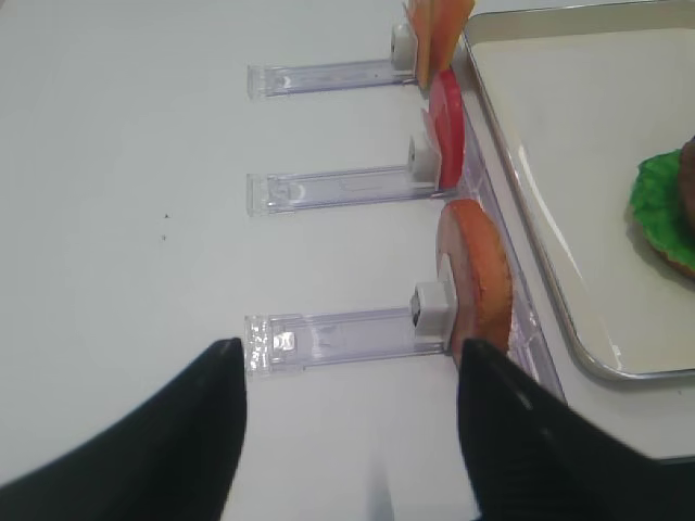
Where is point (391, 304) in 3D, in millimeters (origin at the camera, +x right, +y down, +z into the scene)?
(29, 47, 361)

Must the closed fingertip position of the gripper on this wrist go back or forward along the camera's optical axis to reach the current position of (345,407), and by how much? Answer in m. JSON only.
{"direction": "forward", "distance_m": 0.199}

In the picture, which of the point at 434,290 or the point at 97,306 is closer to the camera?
the point at 434,290

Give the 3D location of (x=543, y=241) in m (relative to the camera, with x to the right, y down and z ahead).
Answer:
(0.135, 0.004, 0.370)

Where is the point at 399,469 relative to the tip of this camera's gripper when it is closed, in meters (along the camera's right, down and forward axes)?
(0.027, 0.101, 0.174)

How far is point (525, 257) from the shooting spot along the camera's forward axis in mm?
366

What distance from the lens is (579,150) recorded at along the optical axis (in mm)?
425

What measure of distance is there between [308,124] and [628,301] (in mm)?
290

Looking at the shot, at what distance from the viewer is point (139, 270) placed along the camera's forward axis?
1.290ft

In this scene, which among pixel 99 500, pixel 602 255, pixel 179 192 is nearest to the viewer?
pixel 99 500

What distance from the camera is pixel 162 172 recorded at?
45.2cm

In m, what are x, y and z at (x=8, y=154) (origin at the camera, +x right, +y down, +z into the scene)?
(-0.300, -0.072, 0.473)

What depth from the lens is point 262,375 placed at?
13.28 inches

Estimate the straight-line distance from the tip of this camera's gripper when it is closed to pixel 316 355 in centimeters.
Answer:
22.8

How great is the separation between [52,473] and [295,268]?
318 mm

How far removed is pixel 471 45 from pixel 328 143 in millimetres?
179

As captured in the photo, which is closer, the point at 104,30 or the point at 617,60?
the point at 617,60

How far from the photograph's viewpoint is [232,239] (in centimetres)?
40.5

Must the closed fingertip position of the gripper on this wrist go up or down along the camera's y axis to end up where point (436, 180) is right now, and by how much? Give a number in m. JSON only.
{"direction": "up", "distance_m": 0.070}

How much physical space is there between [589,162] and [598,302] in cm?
12.6

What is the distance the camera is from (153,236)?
1.351ft

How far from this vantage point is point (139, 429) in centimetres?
8.0

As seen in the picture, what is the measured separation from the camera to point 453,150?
37.2 centimetres

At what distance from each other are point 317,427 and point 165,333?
0.408ft

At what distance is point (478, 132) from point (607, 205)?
0.12 m

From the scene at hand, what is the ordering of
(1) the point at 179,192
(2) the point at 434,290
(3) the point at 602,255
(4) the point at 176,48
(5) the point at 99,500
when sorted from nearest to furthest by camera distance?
(5) the point at 99,500, (2) the point at 434,290, (3) the point at 602,255, (1) the point at 179,192, (4) the point at 176,48

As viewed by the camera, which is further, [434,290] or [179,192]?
[179,192]
